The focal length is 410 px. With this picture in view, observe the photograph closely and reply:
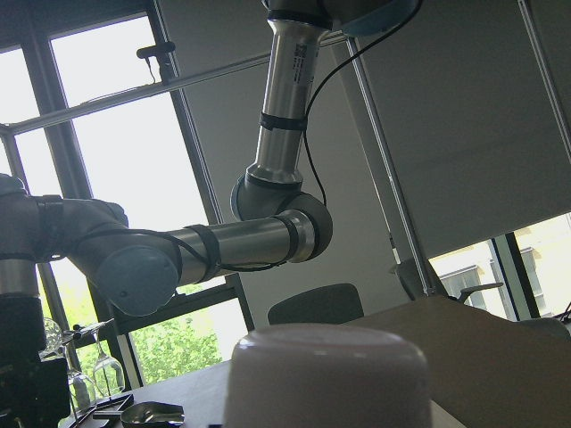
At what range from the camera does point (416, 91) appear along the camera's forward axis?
2.722 m

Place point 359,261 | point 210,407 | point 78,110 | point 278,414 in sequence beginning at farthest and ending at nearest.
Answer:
point 359,261
point 78,110
point 210,407
point 278,414

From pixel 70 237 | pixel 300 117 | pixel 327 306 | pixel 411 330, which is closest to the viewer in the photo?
pixel 70 237

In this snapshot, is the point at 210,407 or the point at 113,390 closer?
the point at 210,407

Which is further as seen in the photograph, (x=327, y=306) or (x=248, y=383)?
(x=327, y=306)

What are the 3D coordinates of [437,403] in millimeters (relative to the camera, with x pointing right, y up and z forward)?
(250, -309, 683)

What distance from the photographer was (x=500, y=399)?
64.0 cm

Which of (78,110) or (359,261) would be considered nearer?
(78,110)

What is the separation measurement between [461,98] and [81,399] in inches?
104.94

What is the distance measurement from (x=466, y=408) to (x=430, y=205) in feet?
7.179

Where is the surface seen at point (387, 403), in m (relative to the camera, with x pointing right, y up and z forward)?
(0.026, -0.047, 0.105)

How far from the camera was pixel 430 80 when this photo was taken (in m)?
2.725

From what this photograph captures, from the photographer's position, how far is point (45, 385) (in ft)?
1.259

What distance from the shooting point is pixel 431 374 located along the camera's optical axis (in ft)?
2.612

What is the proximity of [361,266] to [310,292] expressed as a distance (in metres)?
0.773

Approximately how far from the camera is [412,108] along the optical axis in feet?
8.924

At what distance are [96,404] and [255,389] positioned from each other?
4.275ft

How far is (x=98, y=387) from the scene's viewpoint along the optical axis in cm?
117.3

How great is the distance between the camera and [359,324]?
4.193ft

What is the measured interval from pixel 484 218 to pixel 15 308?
2770 millimetres

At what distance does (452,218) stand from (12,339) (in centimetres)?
266.6

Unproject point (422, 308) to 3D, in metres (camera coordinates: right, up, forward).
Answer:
(0.406, -0.276, 1.236)

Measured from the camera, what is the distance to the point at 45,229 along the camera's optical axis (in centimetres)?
47.5
